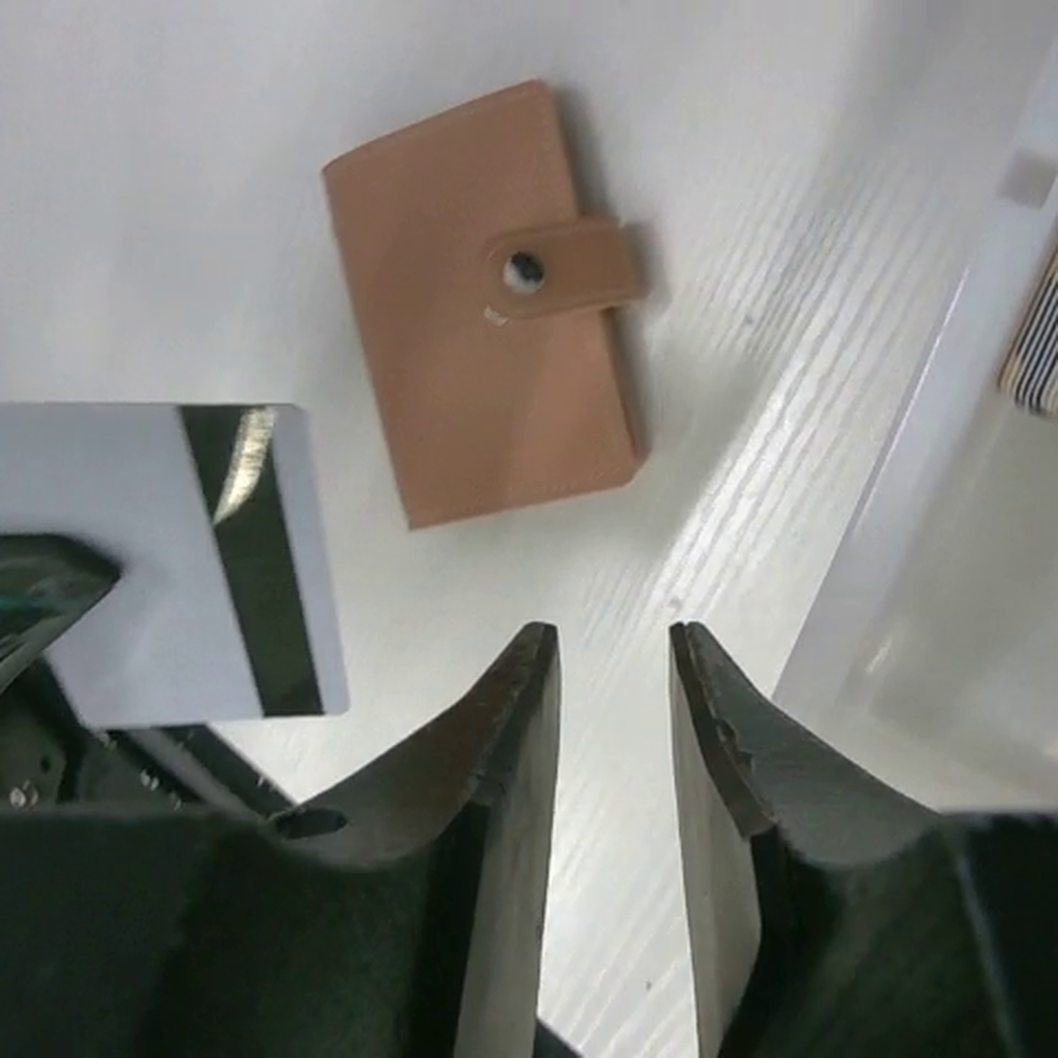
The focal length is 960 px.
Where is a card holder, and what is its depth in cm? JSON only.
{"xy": [435, 232], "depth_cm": 25.2}
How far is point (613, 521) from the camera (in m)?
0.262
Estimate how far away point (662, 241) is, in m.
0.240
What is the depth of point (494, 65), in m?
0.252
